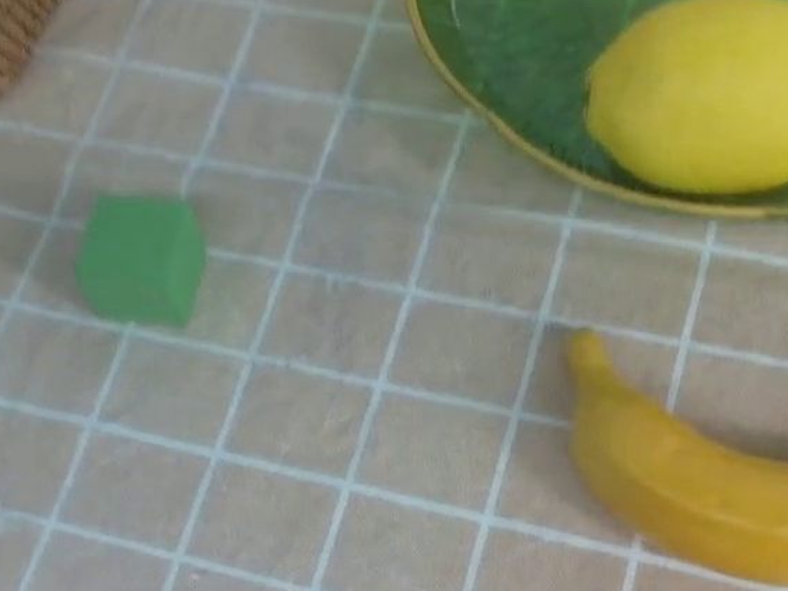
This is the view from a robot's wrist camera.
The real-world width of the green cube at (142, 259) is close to 4.6 centimetres.
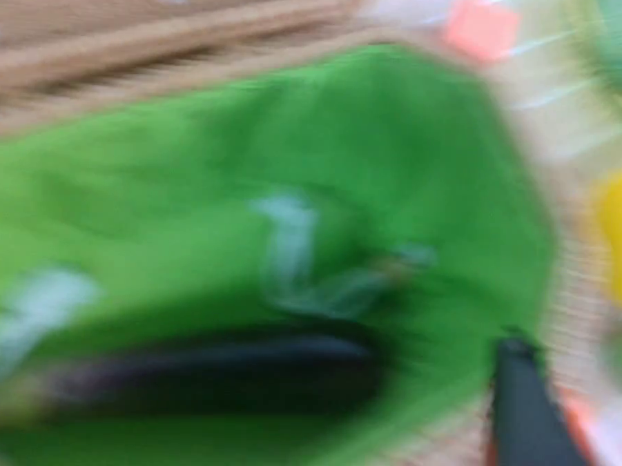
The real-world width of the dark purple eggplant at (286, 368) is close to 3.0 centimetres.
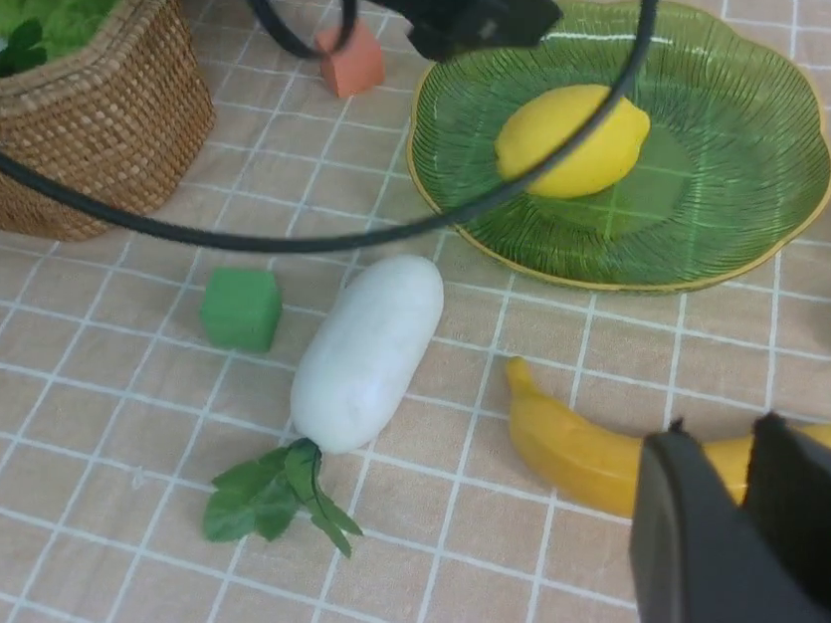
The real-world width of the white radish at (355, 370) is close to 5.5 centimetres.
